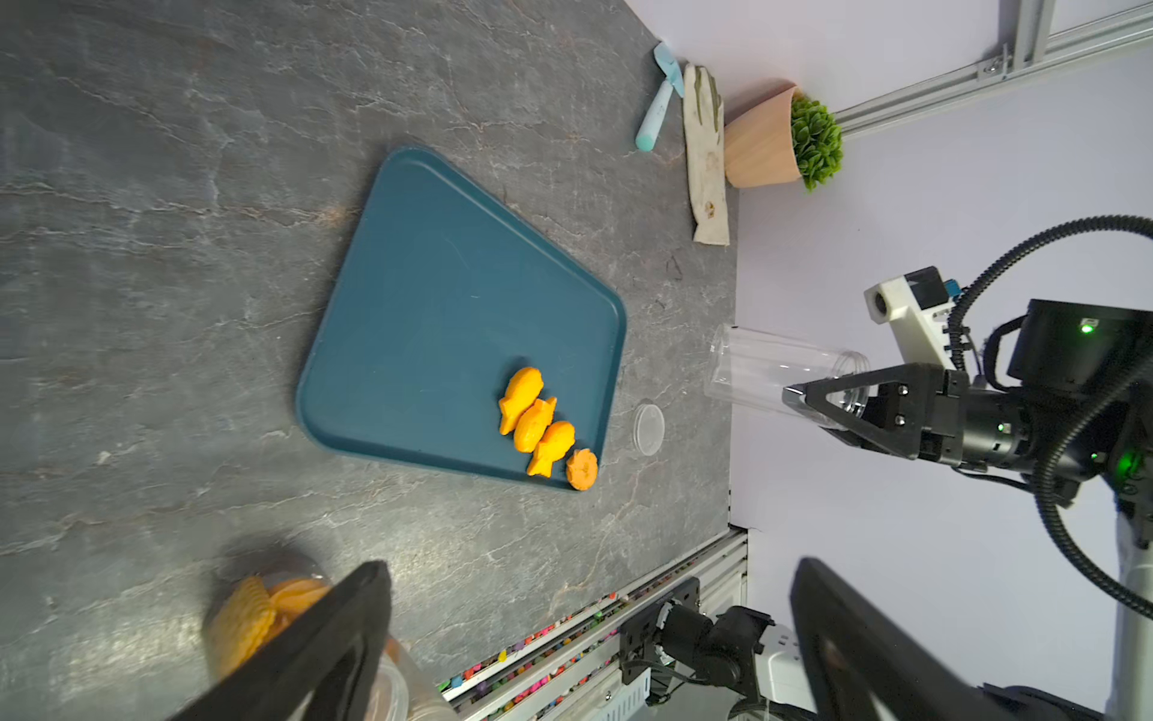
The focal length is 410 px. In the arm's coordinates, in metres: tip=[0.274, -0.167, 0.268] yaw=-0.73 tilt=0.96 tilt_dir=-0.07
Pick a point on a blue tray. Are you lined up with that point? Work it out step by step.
Blue tray: at (462, 301)
Spot straight below the gripper: (293, 457)
Gap right in the image ≈ 0.115 m
Gap up in the image ≈ 0.107 m
Image right, in the arm's axes = (cos(yaw), sin(yaw)) = (cos(-0.73), sin(-0.73)) = (0.745, -0.667)
Image up, in the arm's axes = (-sin(yaw), cos(yaw)) = (0.667, 0.745)
Move = gap right * image right + gap up * image up = 0.115 * (0.745, -0.667) + 0.107 * (0.667, 0.745) = (0.157, 0.003) m
Goal = tip + move = (0.274, -0.167) + (0.157, 0.003) = (0.431, -0.164) m
Length of the move = sqrt(0.157^2 + 0.003^2) = 0.157 m
Lined up (within 0.02 m)? 0.157 >= 0.02, so no
